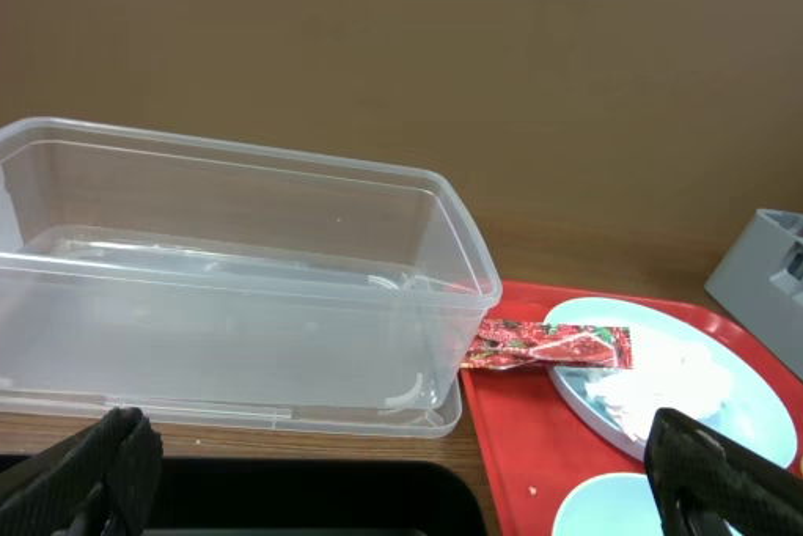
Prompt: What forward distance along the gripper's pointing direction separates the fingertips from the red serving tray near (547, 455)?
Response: 15.9 centimetres

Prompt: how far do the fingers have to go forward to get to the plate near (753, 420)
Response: 20.8 centimetres

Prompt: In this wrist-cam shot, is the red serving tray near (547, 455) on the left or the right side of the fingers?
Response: right

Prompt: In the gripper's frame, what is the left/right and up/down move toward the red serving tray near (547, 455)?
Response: right by 9.1 centimetres, down by 18.0 centimetres

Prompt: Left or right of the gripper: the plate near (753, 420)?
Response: right

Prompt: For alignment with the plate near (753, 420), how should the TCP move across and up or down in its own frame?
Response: right by 25.7 centimetres, down by 19.9 centimetres

